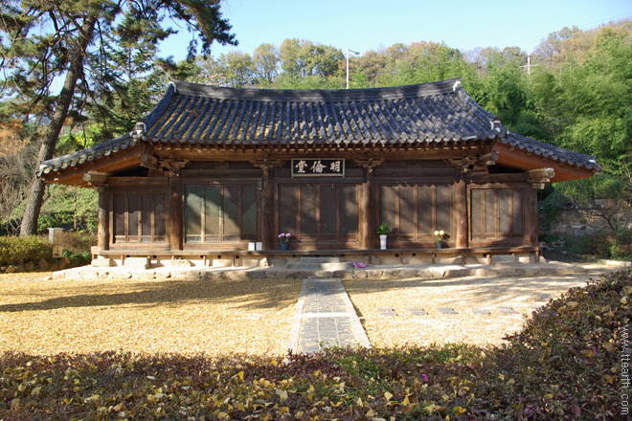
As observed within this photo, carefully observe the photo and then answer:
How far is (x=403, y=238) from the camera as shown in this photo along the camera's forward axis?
11.4 m

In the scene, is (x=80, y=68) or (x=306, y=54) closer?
(x=80, y=68)

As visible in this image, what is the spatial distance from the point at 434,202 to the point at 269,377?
29.7 feet

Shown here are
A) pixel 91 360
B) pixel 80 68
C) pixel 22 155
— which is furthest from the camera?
pixel 22 155

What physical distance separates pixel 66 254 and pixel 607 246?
59.4ft

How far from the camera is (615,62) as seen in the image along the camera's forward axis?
62.0ft

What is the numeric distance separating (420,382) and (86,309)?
6.48 meters

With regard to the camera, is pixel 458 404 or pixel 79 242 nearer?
pixel 458 404

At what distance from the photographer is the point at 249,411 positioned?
2537 mm

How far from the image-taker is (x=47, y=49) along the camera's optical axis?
13.2 metres

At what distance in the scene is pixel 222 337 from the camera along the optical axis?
18.2ft

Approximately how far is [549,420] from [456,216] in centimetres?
932

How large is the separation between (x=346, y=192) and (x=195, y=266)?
185 inches

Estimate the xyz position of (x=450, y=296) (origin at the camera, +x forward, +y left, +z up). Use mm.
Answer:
(7902, -2634, -1678)

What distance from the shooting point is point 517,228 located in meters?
11.4

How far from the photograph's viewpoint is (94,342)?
5414 mm

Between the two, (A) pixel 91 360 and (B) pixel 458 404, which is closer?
(B) pixel 458 404

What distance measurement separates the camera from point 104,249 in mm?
11359

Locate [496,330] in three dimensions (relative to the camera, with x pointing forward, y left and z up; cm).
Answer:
(562, -251, -167)

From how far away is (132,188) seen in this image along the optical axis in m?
11.4

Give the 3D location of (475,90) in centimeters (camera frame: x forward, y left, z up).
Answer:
(2017, -797, 601)

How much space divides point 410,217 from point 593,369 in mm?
9021

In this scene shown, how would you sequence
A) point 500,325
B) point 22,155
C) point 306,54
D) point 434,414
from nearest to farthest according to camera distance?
1. point 434,414
2. point 500,325
3. point 22,155
4. point 306,54
